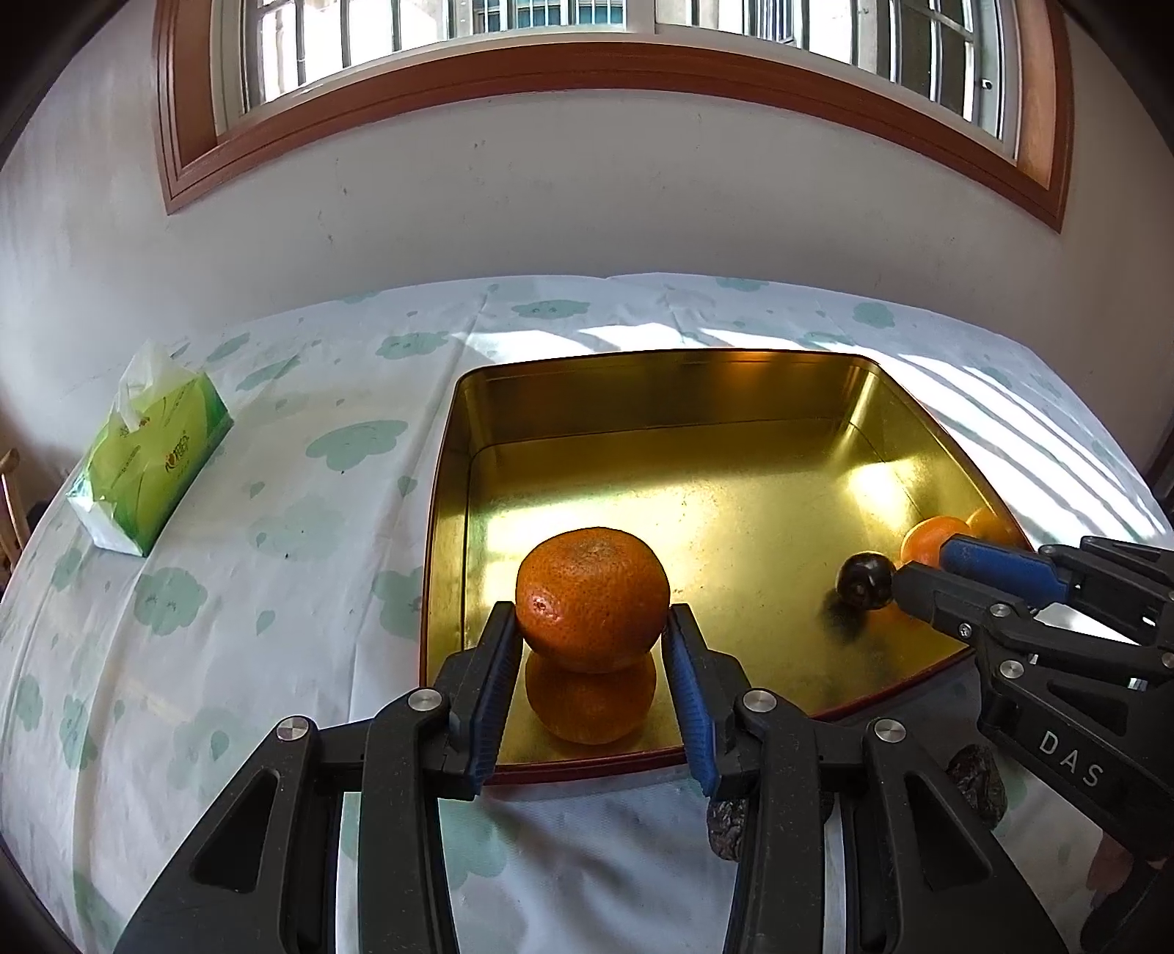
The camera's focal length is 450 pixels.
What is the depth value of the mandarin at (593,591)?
approximately 10.3 centimetres
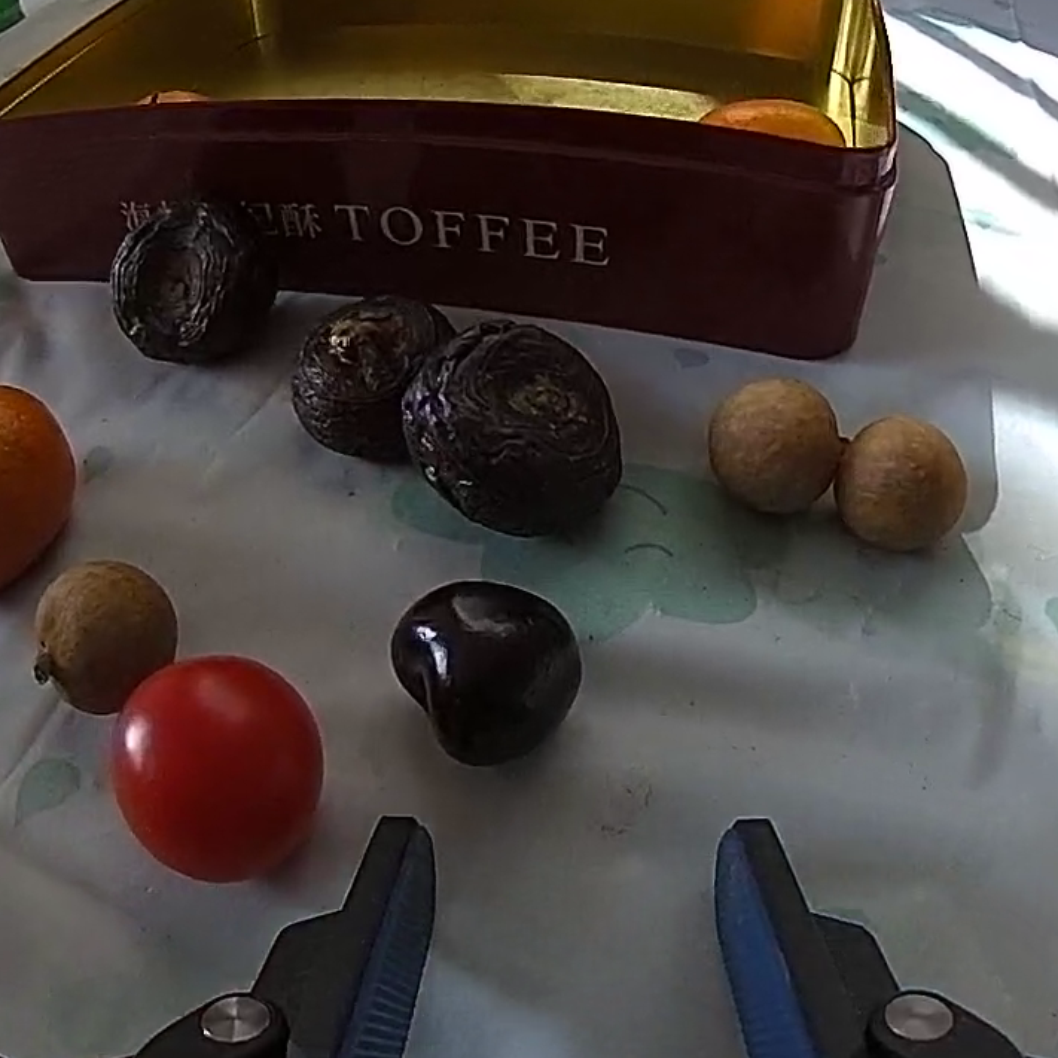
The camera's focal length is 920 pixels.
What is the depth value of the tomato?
approximately 11.0 centimetres
